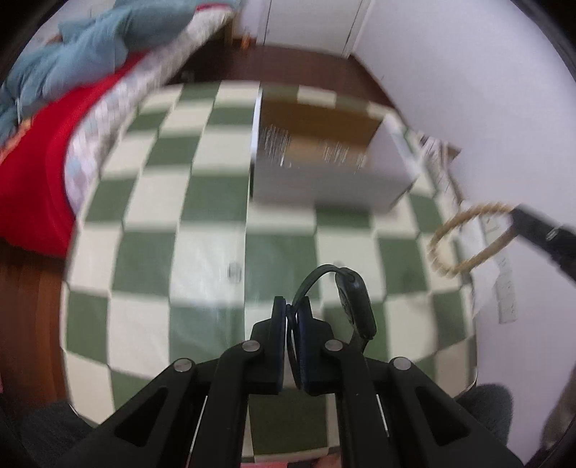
viewer distance to the checkered table near (201, 252): 214mm
the point at (270, 233) z-depth: 235mm
the point at (177, 108) distance from viewpoint: 293mm
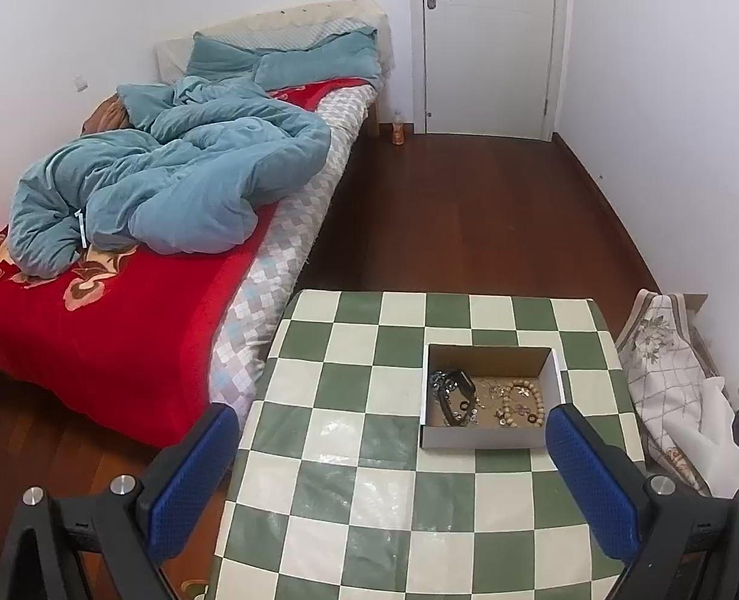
viewer distance to the closed white door near (485, 6): 1594mm
the point at (323, 178) z-depth: 1020mm
the point at (429, 140) distance from viewpoint: 2236mm
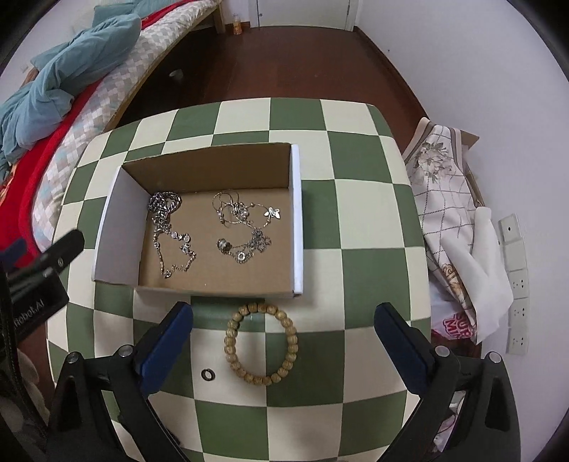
viewer distance to the point at (367, 393): 174mm
the point at (389, 92) z-depth: 942mm
the point at (139, 322) distance from viewpoint: 194mm
